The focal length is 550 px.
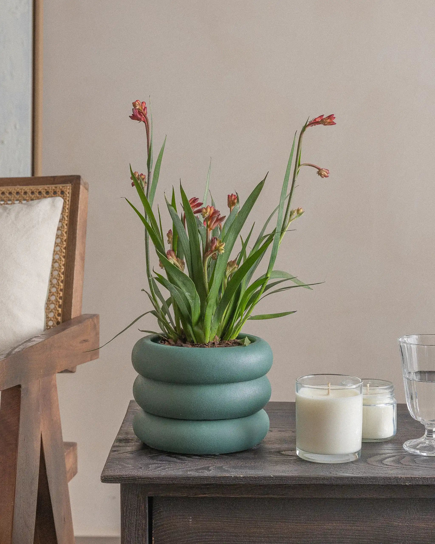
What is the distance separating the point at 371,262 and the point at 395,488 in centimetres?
103

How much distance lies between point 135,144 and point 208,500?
117cm

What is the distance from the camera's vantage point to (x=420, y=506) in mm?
647

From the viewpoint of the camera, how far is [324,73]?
1.58 meters

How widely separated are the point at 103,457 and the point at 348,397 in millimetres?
1126

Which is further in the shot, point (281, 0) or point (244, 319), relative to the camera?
point (281, 0)

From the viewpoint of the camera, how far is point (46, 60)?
1.60 m

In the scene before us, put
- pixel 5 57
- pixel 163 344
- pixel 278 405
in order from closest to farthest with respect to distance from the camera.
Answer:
pixel 163 344
pixel 278 405
pixel 5 57

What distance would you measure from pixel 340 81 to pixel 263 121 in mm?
248

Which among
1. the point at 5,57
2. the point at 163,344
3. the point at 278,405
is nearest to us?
the point at 163,344

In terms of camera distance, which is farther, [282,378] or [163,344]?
[282,378]

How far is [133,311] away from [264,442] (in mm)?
910

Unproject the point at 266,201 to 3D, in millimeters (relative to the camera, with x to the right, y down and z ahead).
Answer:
(144, -205, 1591)

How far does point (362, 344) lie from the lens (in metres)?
1.60

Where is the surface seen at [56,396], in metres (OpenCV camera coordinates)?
(-0.33, 0.25, 1.11)

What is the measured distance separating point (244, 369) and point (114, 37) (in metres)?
1.24

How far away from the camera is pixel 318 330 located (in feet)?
5.26

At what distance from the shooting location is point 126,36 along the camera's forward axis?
5.19 ft

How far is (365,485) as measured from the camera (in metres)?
0.64

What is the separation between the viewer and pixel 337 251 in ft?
5.24

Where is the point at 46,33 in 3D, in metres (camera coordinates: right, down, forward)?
(-0.50, -0.70, 1.59)

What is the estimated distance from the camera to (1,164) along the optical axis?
146 cm

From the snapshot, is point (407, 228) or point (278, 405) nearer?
point (278, 405)
